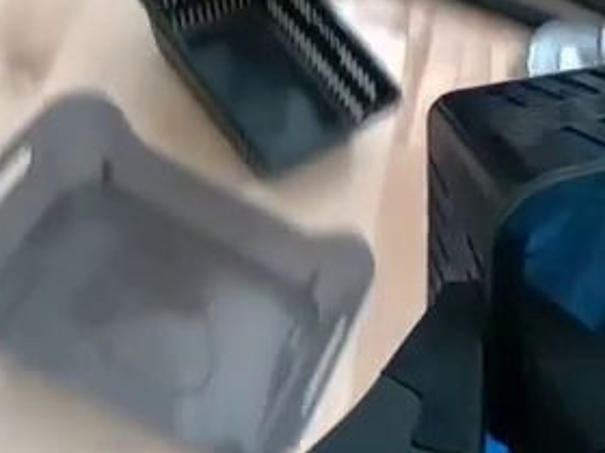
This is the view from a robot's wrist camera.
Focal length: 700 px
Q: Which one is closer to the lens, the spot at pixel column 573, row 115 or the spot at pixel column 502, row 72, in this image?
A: spot at pixel column 573, row 115
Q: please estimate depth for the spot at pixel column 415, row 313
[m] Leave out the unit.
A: 0.479
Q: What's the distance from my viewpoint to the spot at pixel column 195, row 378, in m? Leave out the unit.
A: 0.430
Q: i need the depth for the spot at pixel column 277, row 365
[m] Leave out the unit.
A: 0.443
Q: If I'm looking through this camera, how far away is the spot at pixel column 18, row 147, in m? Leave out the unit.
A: 0.462
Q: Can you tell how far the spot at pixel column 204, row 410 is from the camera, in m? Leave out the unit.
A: 0.423
